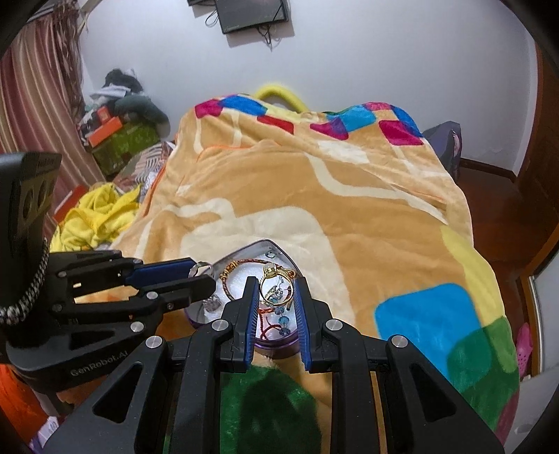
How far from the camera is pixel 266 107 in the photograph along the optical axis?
0.63m

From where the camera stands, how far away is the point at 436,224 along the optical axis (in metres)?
0.20

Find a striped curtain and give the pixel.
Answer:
(38, 87)

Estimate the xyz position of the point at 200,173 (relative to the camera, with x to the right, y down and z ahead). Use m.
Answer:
(-0.158, -0.126, 0.442)

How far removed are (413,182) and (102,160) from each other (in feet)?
6.39

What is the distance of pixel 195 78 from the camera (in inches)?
45.81

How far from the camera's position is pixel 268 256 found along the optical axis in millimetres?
201

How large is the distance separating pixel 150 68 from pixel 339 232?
1826 millimetres

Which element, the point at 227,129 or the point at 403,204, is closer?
the point at 403,204

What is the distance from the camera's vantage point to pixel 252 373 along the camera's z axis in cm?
13.5

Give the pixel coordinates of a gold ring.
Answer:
[277,285]

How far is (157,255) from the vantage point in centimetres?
24.1

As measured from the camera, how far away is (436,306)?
0.449ft

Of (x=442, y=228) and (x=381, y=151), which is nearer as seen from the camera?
(x=442, y=228)

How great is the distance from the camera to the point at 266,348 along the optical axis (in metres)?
0.13

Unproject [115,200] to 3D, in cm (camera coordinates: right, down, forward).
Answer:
(-56.9, -11.2, 62.8)

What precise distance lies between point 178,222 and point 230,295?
15.2 centimetres

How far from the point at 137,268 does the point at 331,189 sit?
0.726ft

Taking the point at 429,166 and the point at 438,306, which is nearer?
the point at 438,306
